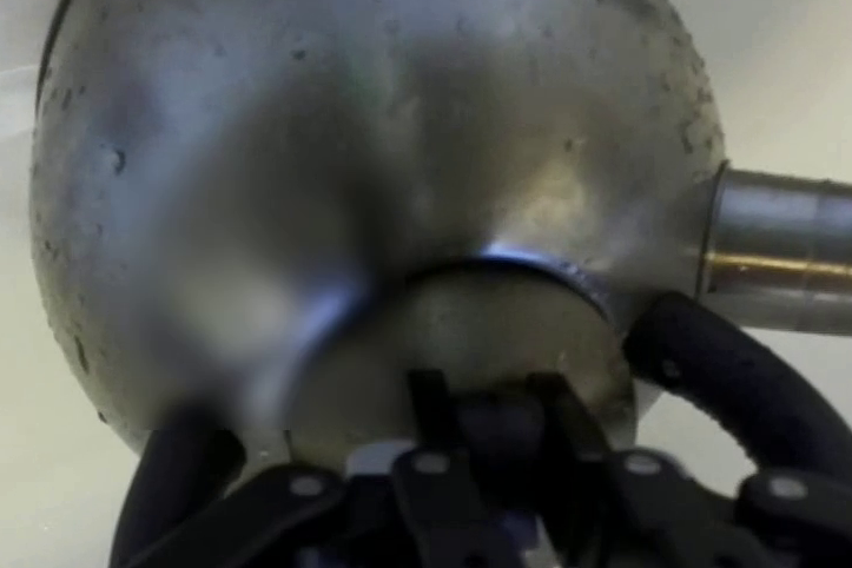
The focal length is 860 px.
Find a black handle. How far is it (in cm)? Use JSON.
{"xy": [754, 400], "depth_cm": 14.9}
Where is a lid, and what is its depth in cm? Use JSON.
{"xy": [471, 322], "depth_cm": 15.0}
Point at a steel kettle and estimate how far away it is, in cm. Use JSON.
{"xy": [377, 129], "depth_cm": 14.7}
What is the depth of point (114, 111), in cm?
16.0
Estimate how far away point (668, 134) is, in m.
0.159
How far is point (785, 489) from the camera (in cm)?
11.8
